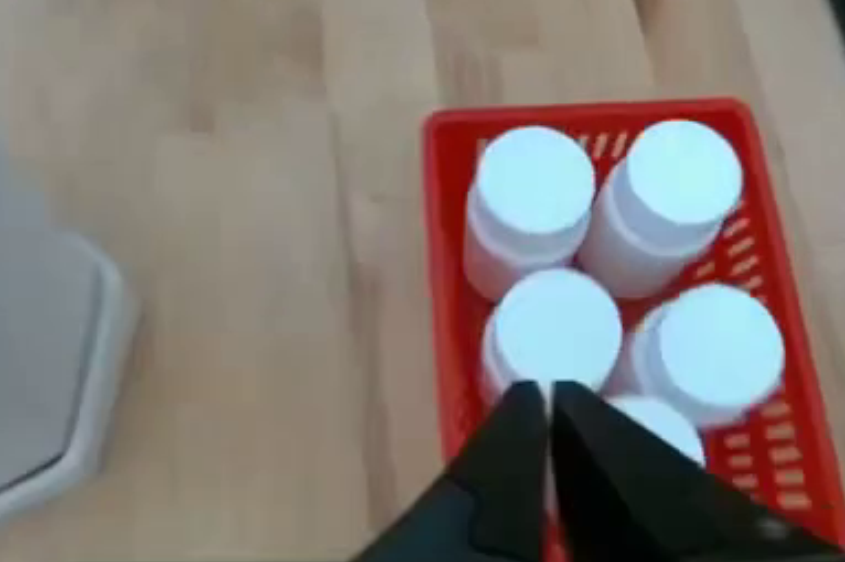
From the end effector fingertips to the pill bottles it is 11 centimeters.
